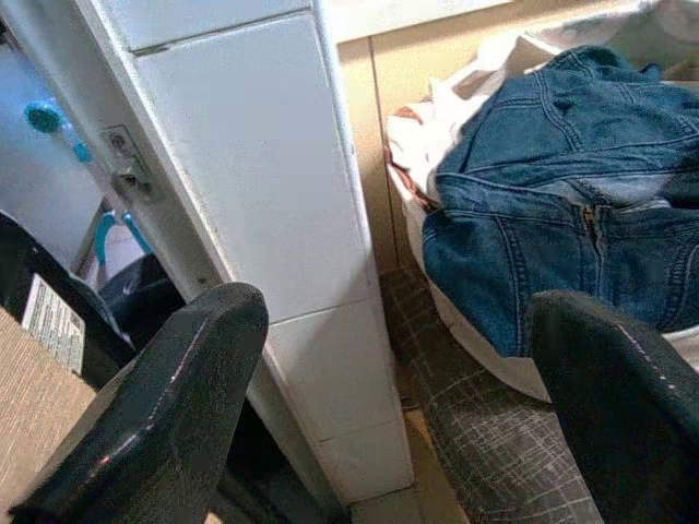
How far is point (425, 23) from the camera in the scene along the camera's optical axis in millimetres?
495

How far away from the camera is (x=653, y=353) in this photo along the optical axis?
68 millimetres

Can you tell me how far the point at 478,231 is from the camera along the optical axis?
1.023 feet

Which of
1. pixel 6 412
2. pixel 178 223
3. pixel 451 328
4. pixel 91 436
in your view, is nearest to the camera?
pixel 91 436

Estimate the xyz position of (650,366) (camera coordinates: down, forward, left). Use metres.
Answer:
(0.015, 0.066, -0.045)

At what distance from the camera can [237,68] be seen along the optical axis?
278mm

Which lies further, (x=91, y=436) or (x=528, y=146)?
(x=528, y=146)

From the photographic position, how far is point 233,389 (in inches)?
3.37

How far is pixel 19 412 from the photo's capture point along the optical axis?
16.6cm

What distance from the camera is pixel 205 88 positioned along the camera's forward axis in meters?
0.281

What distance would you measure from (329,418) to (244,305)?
21.88 inches

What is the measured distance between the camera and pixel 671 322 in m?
0.289

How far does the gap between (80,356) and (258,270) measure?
0.576 ft

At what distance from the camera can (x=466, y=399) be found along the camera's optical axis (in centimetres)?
43.6

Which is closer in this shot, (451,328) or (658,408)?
(658,408)

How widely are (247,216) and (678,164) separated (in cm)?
32.8

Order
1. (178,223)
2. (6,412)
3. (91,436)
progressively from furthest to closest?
(178,223) > (6,412) > (91,436)

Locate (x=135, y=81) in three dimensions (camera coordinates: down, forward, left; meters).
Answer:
(-0.110, 0.262, 0.130)

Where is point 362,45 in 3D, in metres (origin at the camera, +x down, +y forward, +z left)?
(-0.248, 0.496, -0.010)

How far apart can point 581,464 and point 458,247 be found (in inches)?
9.63

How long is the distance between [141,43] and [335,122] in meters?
0.132

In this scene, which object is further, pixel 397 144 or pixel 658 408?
pixel 397 144
